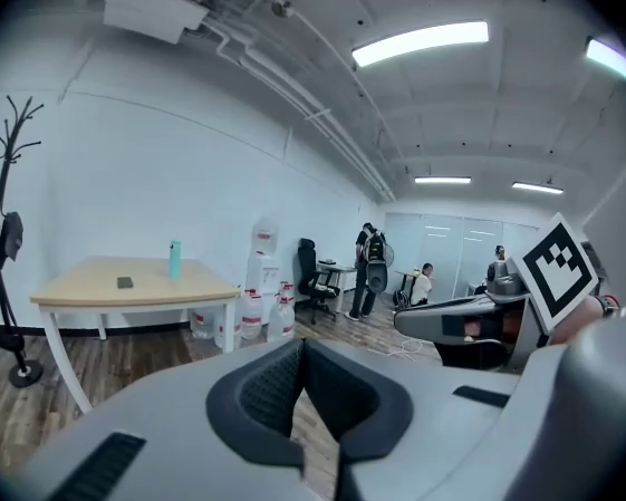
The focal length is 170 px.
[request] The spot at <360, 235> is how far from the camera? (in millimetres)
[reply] Looks like 2956 millimetres.
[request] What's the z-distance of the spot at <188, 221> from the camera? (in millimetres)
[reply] I'd say 1536 millimetres.
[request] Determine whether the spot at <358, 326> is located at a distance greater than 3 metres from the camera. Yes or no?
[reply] no
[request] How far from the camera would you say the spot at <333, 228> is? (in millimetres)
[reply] Somewhere near 3764 millimetres.
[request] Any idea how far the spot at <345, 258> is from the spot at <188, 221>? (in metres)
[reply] It's about 3.606 metres.
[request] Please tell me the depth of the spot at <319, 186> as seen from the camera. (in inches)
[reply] 127.8 inches.
